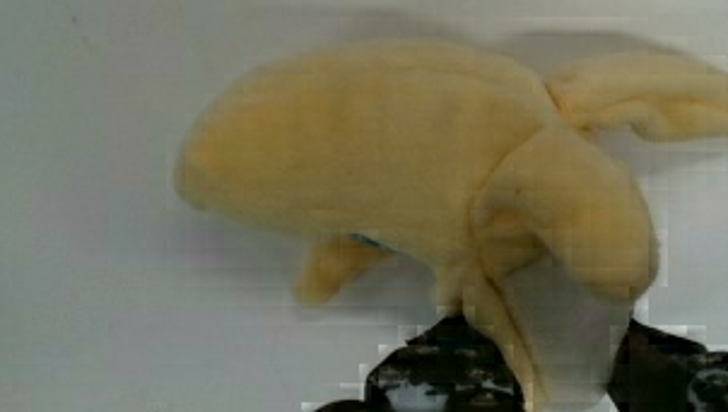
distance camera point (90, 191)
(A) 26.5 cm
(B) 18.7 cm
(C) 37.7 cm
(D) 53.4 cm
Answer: B
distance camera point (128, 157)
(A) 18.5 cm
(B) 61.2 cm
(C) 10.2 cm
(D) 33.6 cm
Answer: A
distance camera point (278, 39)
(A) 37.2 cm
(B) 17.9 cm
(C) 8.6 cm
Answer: B
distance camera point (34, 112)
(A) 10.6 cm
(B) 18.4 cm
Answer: B
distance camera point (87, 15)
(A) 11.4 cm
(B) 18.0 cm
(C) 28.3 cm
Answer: B
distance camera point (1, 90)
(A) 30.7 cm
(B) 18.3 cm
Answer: B
